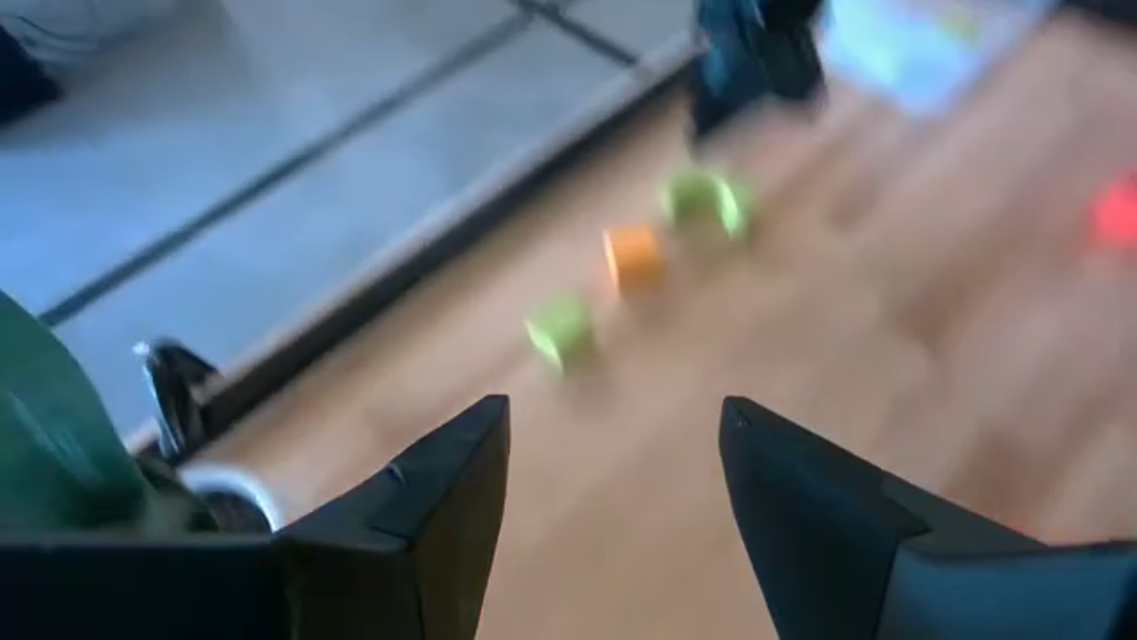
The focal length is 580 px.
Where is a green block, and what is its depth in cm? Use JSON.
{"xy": [558, 328], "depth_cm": 35.0}
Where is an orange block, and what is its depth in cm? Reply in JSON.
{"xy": [633, 249], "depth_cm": 37.4}
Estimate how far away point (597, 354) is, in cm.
37.0
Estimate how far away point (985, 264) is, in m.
0.38
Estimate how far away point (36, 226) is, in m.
1.72
